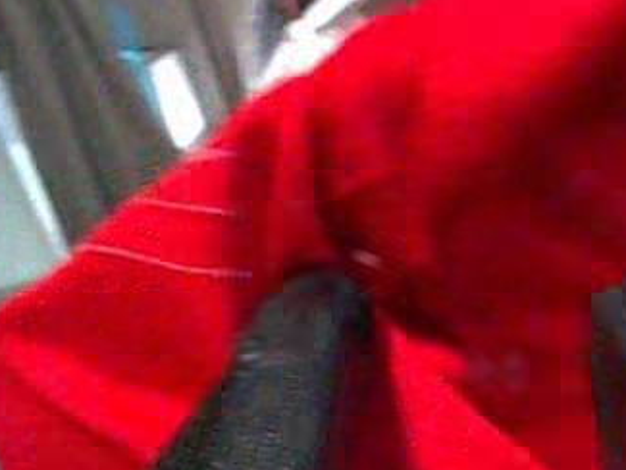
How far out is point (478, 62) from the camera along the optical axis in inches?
3.07

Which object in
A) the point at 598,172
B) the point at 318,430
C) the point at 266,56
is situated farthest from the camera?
the point at 266,56

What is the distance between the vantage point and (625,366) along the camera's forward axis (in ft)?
0.258

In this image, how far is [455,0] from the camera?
7.9cm

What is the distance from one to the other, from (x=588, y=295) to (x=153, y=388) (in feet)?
0.194

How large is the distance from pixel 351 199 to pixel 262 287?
1.6 cm

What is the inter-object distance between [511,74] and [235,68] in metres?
0.623

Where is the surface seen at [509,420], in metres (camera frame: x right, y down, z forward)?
(0.027, 0.025, 0.103)

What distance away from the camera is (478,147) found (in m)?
0.081

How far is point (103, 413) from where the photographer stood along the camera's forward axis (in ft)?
0.353

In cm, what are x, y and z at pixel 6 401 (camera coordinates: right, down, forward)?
(-4.1, 2.3, 11.0)

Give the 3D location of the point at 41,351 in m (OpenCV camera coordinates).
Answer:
(-0.036, 0.016, 0.109)

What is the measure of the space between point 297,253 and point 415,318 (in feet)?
0.057

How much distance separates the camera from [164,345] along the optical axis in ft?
0.341

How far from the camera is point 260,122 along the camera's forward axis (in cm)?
9.1

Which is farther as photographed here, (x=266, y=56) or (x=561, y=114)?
(x=266, y=56)

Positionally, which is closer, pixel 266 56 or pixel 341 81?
pixel 341 81

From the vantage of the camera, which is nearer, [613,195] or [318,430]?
[318,430]

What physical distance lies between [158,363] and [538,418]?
51 mm

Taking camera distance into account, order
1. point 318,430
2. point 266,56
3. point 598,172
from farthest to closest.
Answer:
1. point 266,56
2. point 598,172
3. point 318,430

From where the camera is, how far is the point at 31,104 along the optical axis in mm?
1300

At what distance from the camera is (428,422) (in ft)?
0.334

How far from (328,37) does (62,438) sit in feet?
1.565
